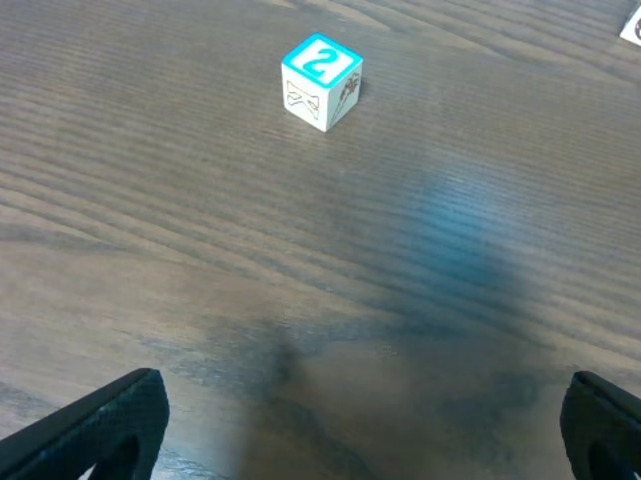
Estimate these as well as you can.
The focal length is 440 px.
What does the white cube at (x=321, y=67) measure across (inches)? Around 1.7 inches, I'd say.
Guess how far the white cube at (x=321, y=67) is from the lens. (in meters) 0.206 meters or so.
